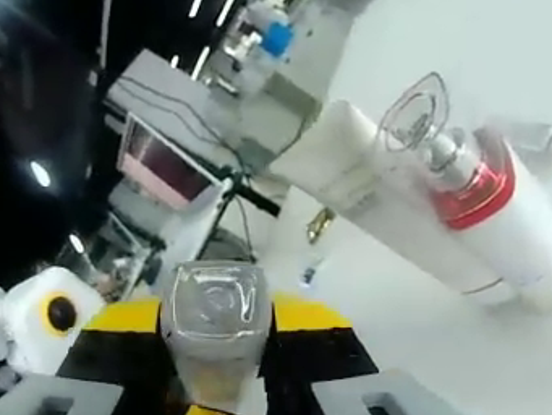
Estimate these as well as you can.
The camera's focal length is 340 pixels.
The point at (185, 208) is at a depth of 34.7 inches.
Looking through the camera, the point at (366, 297) is about 13.5 inches away.
The camera depth at the point at (177, 200) is 34.5 inches.
From the look of it, the point at (335, 59) is 99.1 inches from the camera.
The image puts the point at (483, 344) at a depth of 7.6 inches.
